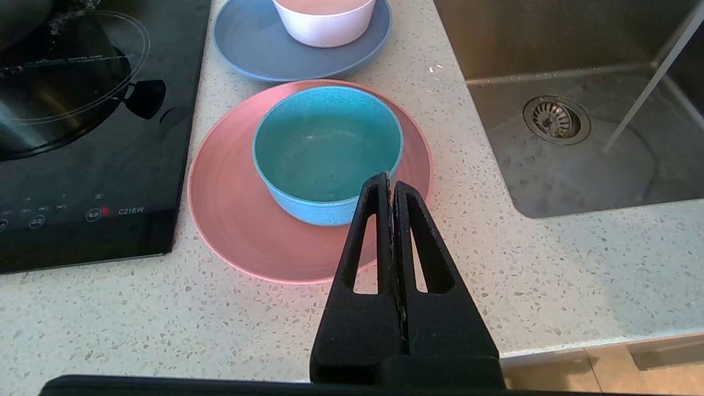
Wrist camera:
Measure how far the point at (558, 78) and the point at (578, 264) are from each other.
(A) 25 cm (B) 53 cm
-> (B) 53 cm
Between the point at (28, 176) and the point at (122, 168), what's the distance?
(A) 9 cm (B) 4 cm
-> (A) 9 cm
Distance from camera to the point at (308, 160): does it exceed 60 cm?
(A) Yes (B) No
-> (B) No
